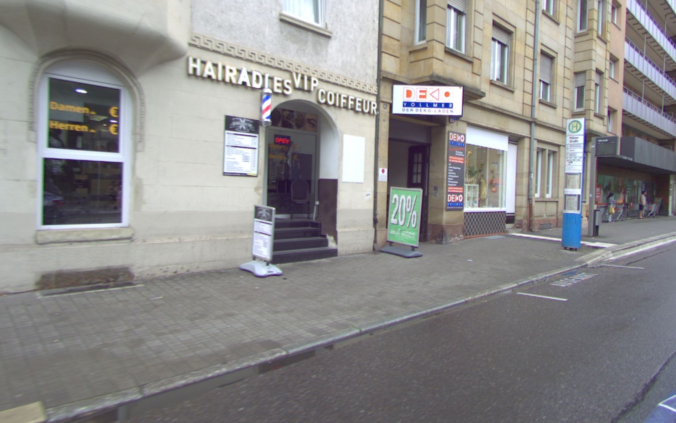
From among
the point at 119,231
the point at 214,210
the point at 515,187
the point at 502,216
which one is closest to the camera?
the point at 119,231

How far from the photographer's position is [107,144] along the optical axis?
6.29 metres

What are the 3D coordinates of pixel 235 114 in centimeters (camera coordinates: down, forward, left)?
(-163, 739, 179)

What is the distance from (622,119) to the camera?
27151 mm

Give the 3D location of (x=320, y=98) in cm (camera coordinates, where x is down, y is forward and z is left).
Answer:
(-221, 864, 35)

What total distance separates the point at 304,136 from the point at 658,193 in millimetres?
33873

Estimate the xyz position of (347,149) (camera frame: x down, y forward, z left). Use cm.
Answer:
(-132, 935, -19)

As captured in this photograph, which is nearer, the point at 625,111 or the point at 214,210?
the point at 214,210

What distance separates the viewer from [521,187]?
51.2 feet

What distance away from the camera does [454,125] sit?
12.2 m

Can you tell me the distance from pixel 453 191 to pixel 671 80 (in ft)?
93.9

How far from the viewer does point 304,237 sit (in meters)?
9.20

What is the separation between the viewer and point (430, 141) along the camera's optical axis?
40.2 feet

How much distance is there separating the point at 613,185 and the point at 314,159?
74.0ft

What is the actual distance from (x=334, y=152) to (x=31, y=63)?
5.58 metres

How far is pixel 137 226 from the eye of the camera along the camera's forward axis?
6.41 meters

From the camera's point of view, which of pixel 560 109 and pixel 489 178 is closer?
pixel 489 178

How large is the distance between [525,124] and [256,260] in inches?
465

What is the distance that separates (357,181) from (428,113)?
95.7 inches

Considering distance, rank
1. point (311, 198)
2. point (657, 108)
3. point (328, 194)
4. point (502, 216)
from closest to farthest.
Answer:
point (328, 194)
point (311, 198)
point (502, 216)
point (657, 108)

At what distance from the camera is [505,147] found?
14552 millimetres

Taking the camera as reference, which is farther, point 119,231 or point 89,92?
point 89,92

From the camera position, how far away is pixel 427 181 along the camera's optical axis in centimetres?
1243
